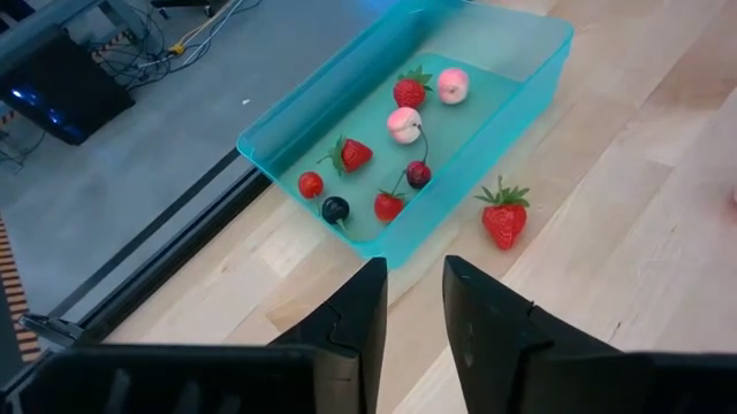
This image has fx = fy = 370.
Nearer to camera: the spot at (162, 18), or the spot at (35, 199)? Answer in a sentence.
That's the spot at (35, 199).
Nearer to camera: the spot at (119, 230), or the spot at (43, 122)? Answer in a sentence.
That's the spot at (119, 230).
Nearer to camera: the spot at (135, 97), or the spot at (142, 292)? Answer in a sentence.
That's the spot at (142, 292).
